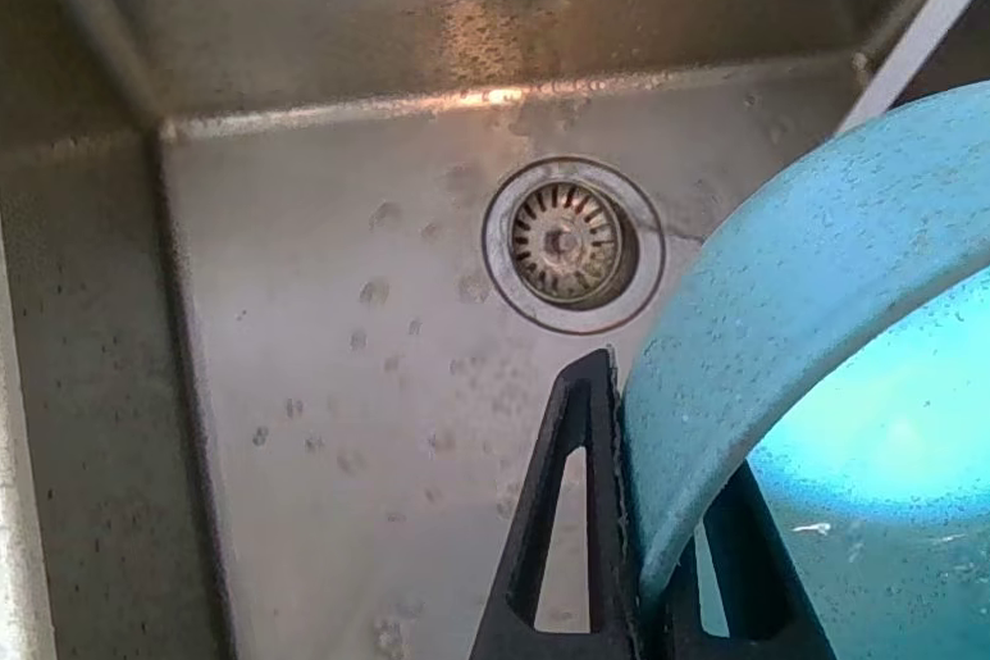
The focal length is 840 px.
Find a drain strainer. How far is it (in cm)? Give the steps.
Position in the image: (574, 233)
Edges: (484, 246), (662, 246)
Span in pixels = 662 - 484 = 178 px
True span: about 11.6 cm
Distance from the camera = focal length * true span / span in pixels = 840 * 11.6 / 178 = 54.7 cm
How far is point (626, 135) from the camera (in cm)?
55.7
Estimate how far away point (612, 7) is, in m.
0.502
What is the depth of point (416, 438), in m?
0.495
